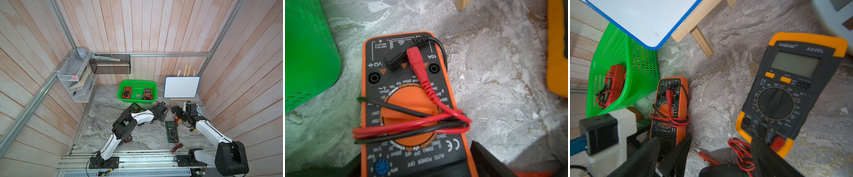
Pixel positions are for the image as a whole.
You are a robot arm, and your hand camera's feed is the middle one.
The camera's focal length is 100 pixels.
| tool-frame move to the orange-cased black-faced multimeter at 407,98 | Left by 1.2 centimetres; up by 5.0 centimetres; forward by 0.1 centimetres. |
